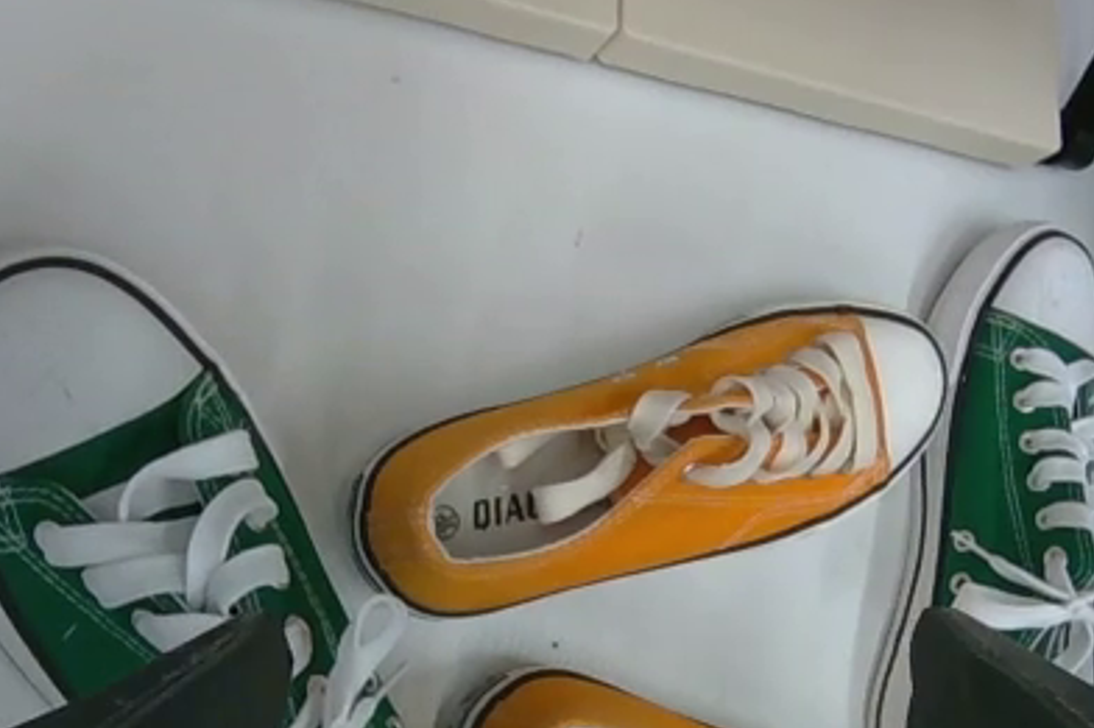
A card covers exactly one half of the image, left or right. Which half must it be if the green sneaker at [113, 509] is showing? Answer: right
Dragging a cursor across the photo from the left edge to the right edge, which would it pass first, the orange shoe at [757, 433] or the green sneaker? Answer: the green sneaker
